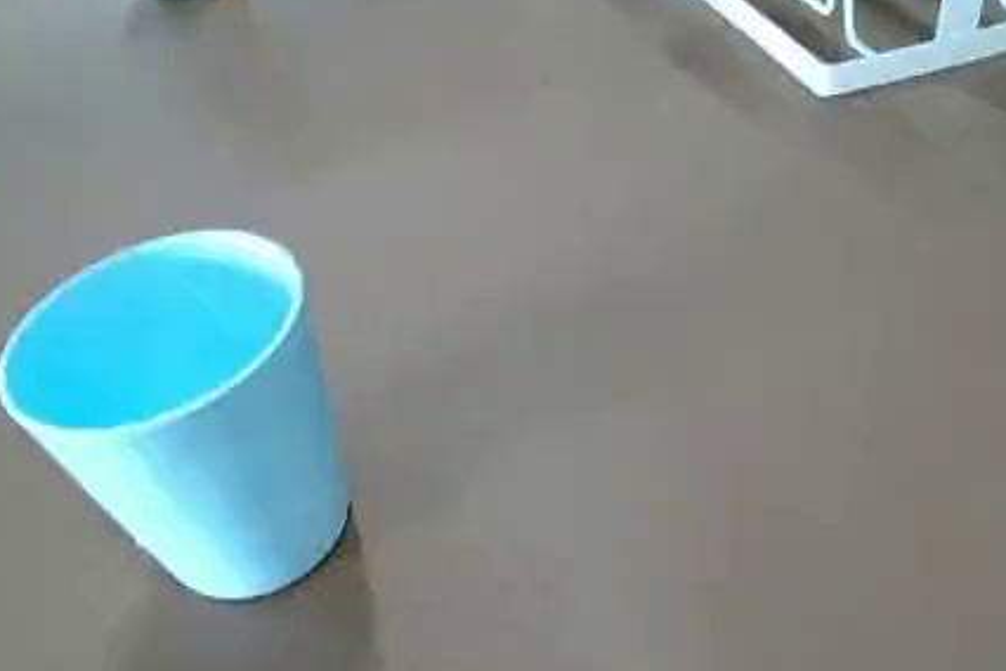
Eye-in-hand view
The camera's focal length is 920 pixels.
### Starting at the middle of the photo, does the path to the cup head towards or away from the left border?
towards

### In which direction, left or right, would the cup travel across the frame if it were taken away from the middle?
left

